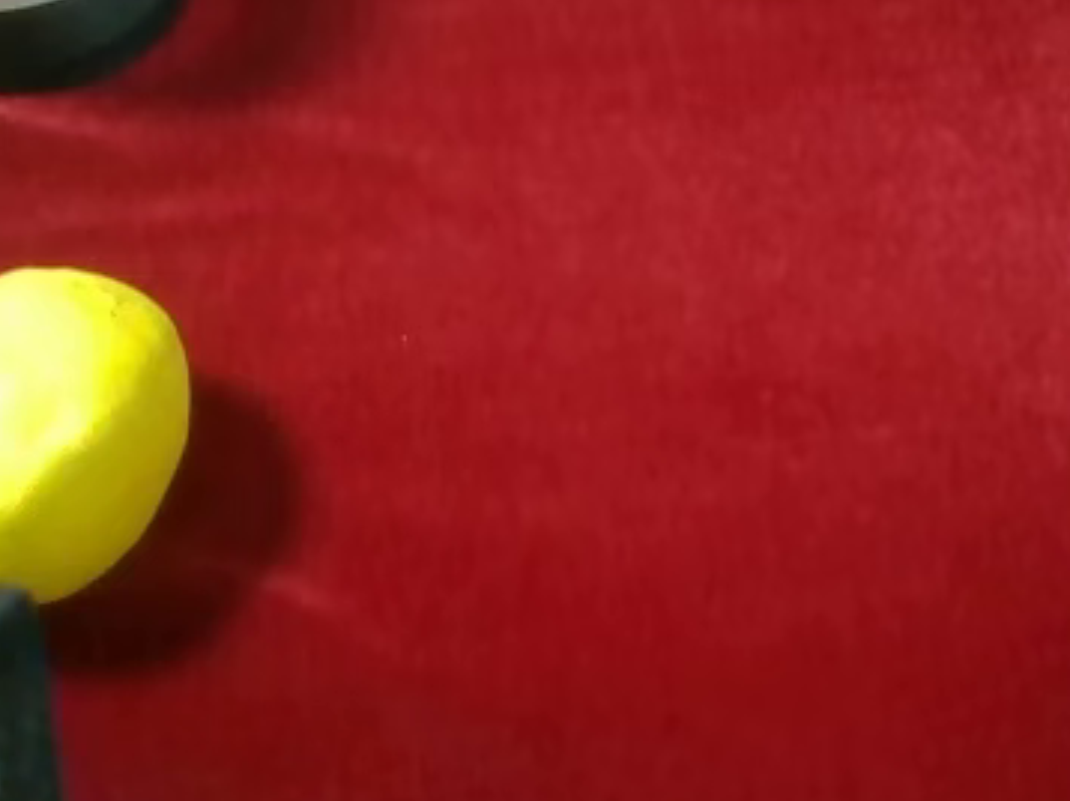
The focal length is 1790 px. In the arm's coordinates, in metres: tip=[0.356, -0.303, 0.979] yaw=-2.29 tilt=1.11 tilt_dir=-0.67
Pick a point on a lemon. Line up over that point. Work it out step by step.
Lemon: pixel (16, 437)
Where the gripper would land: below the picture
Offset right in the picture ≈ -0.156 m
Offset up in the picture ≈ 0.157 m
Picture right, in the arm's axes = (cos(yaw), sin(yaw)) = (cos(-2.29), sin(-2.29)) = (-0.659, -0.752)
Picture up, in the arm's axes = (-sin(yaw), cos(yaw)) = (0.752, -0.659)
Move = offset right * picture right + offset up * picture up = -0.156 * (-0.659, -0.752) + 0.157 * (0.752, -0.659) = (0.221, 0.014) m
Goal = tip + move = (0.356, -0.303) + (0.221, 0.014) = (0.577, -0.289) m
Distance to move = sqrt(0.221^2 + 0.014^2) = 0.221 m
Lined up before moving (within 0.02 m)? 0.221 >= 0.02, so no
